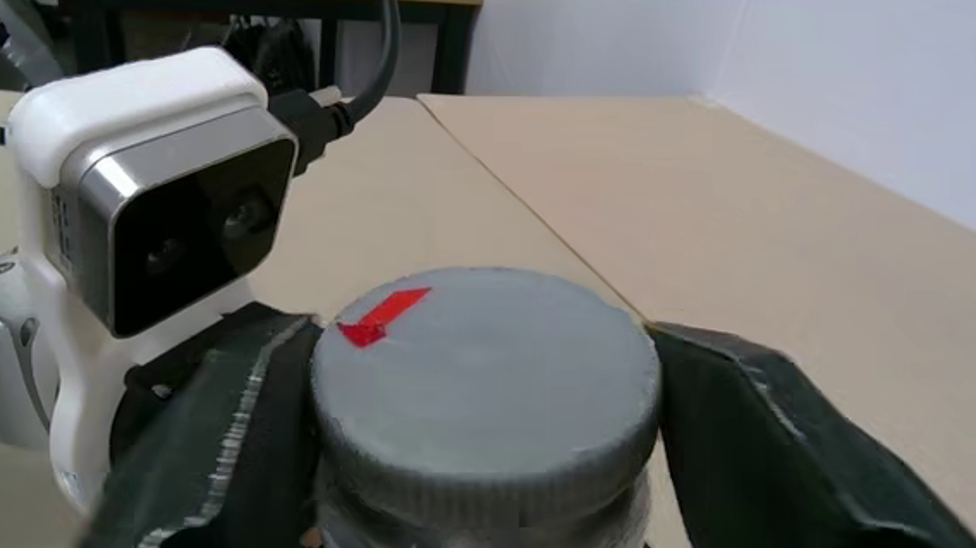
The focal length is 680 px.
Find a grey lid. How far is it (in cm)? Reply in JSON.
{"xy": [483, 366], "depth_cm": 8.9}
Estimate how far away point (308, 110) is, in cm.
15.4
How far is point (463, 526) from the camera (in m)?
0.077
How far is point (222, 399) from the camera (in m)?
0.071
